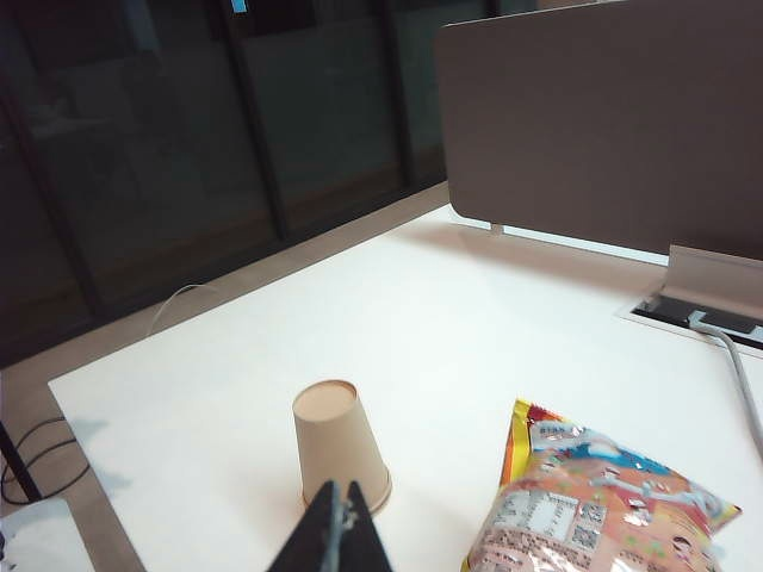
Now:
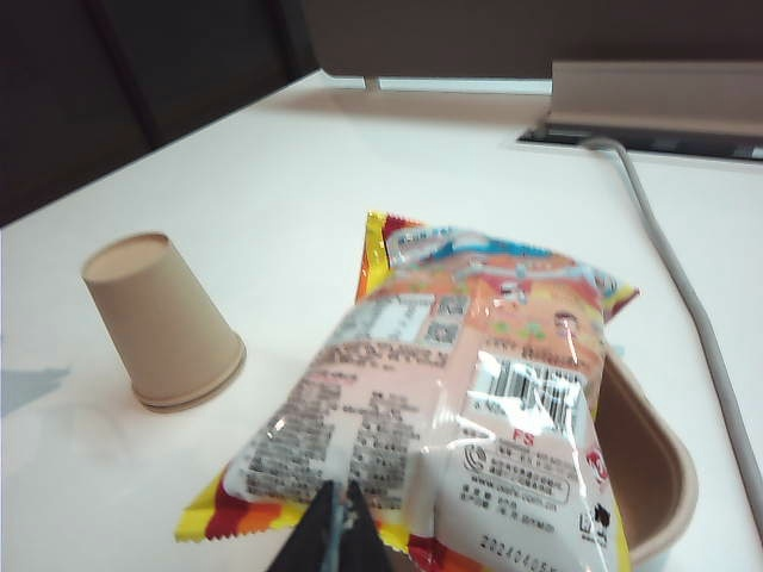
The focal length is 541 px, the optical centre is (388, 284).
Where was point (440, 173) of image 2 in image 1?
[558, 333]
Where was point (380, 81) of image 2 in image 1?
[505, 227]
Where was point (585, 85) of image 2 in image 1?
[700, 270]
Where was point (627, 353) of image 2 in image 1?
[728, 553]
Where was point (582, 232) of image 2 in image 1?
[691, 422]
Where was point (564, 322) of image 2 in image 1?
[680, 545]
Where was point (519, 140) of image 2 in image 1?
[633, 311]
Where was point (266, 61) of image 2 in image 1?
[384, 161]
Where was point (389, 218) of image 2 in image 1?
[532, 406]
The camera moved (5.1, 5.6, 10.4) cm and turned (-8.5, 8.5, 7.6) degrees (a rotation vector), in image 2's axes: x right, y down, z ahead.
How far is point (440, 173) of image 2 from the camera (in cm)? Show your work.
Match in image 1: (558, 333)
Lens distortion: small
Without the rotation = (558, 333) rotated by (8.5, -8.5, -7.6) degrees = (473, 235)
Shift in y = 235 - 173 = 62 px
Pixels from centre = 235 - 284 = -49 px
Depth = (focal length × move down - pixels from centre × move ahead) / shift = (541 × 5.6 - (-49) × 10.4) / 62 = (3029.6 - (-509.6)) / 62 = 3539.2 / 62 = 57.1 cm
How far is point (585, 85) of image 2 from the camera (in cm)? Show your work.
Match in image 1: (700, 270)
Lens distortion: small
Without the rotation = (700, 270) rotated by (8.5, -8.5, -7.6) degrees = (596, 158)
Shift in y = 158 - 85 = 73 px
Pixels from centre = 158 - 284 = -126 px
Depth = (focal length × move down - pixels from centre × move ahead) / shift = (541 × 5.6 - (-126) × 10.4) / 73 = (3029.6 - (-1310.4)) / 73 = 4340 / 73 = 59.5 cm
